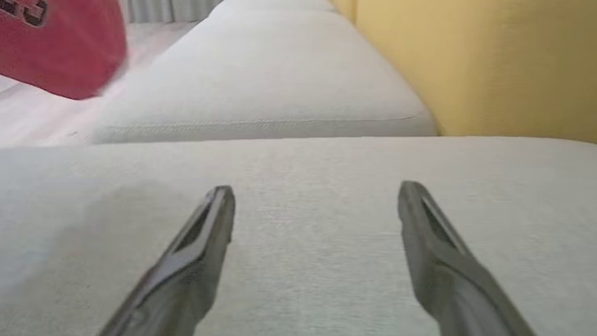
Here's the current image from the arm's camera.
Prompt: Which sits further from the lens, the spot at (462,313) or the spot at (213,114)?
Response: The spot at (213,114).

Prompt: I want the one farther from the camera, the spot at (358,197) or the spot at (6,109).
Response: The spot at (6,109).

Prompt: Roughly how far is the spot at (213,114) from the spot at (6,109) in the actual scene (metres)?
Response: 1.507m.

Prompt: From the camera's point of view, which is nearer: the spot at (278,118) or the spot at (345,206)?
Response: The spot at (345,206).

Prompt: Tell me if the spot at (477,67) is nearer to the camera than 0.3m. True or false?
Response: False.

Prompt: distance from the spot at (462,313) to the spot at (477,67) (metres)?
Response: 0.580m.

